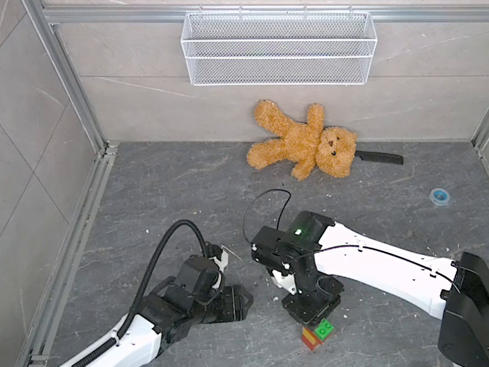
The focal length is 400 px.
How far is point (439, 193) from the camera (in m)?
1.10
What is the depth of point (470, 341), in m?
0.46
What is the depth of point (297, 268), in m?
0.58
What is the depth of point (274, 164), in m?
1.16
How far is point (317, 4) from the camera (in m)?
0.93
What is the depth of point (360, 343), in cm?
85.7
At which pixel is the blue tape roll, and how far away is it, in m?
(439, 196), 1.101 m
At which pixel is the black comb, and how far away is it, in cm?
(396, 158), 119.9 cm
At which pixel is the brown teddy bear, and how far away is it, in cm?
(311, 147), 113.6 cm
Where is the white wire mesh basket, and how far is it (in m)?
(347, 50), 0.908 m
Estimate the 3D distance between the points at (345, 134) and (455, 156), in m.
0.36
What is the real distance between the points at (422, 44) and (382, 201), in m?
0.42
